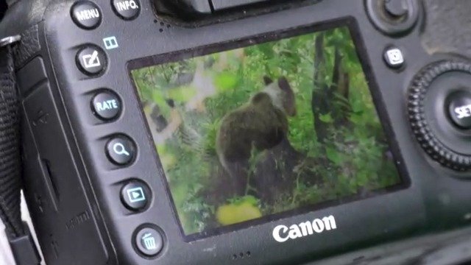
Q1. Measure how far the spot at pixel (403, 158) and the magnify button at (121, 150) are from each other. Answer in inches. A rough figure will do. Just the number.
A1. 3

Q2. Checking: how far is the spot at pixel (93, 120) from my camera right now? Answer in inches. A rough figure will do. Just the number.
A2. 16

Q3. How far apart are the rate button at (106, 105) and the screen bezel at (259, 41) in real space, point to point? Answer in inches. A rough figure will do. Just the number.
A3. 2

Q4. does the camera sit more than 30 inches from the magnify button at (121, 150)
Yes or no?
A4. no

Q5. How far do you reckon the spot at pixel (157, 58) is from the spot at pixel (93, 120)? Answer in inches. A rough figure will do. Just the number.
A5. 1

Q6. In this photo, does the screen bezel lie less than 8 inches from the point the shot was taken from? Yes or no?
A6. no

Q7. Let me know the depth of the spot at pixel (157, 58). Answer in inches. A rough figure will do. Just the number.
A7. 16

